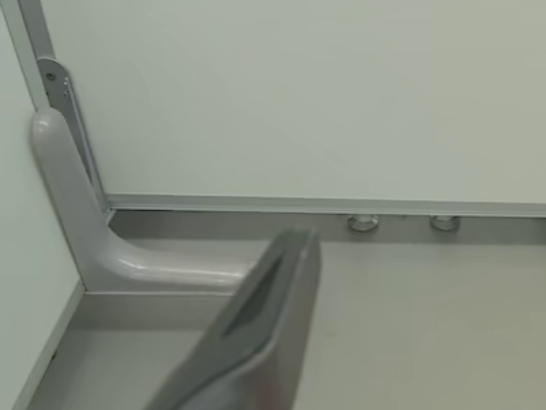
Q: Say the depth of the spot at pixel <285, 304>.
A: 8.9 centimetres
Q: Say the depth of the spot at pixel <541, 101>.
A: 64.5 centimetres
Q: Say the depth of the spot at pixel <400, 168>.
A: 71.9 centimetres
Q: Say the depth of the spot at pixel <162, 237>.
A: 84.4 centimetres
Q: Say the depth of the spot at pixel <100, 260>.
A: 65.5 centimetres
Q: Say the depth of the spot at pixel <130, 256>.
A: 66.6 centimetres
